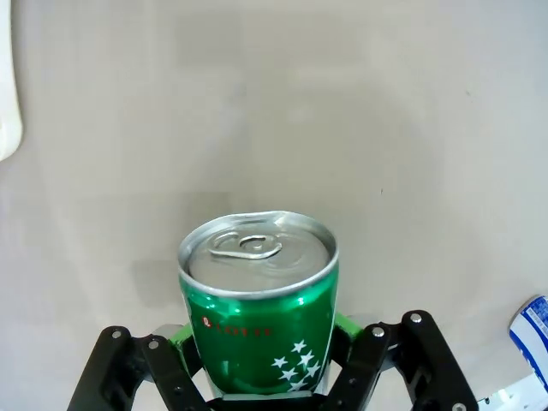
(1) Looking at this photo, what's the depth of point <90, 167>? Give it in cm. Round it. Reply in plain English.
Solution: From the look of it, point <90, 167> is 12 cm from the camera.
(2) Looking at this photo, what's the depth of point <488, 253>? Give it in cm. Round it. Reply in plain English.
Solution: From the look of it, point <488, 253> is 16 cm from the camera.
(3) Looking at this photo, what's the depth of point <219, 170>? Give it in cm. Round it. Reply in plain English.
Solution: From the look of it, point <219, 170> is 13 cm from the camera.
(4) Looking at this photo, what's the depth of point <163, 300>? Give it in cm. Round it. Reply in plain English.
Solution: From the look of it, point <163, 300> is 16 cm from the camera.
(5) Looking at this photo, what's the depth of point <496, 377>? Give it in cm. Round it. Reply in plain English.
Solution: From the look of it, point <496, 377> is 24 cm from the camera.
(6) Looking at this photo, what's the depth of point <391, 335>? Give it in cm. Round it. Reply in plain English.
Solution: From the look of it, point <391, 335> is 10 cm from the camera.
